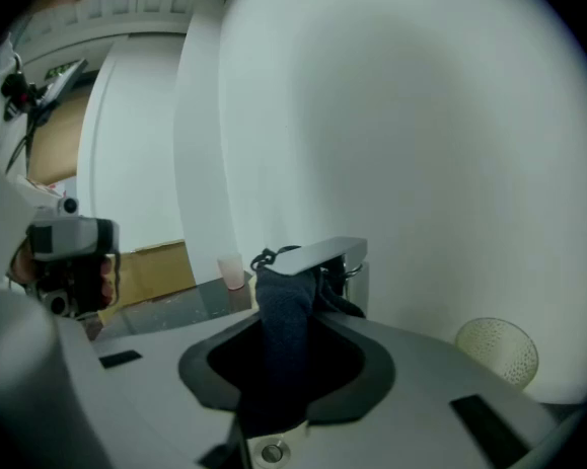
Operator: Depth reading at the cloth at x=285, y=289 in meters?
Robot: Roughly 0.086m
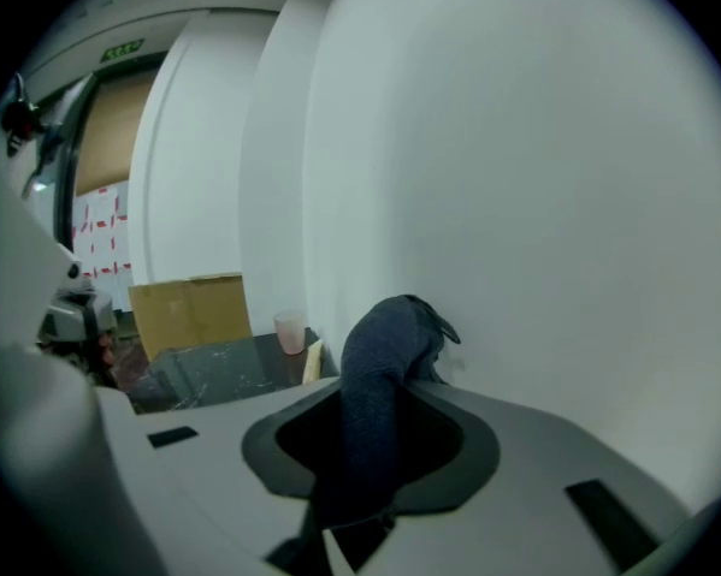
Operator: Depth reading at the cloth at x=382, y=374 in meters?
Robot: Roughly 0.088m
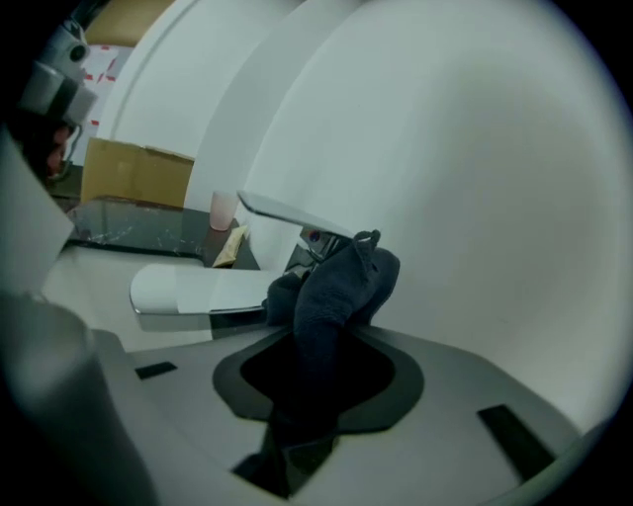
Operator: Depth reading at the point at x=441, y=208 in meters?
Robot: Roughly 0.119m
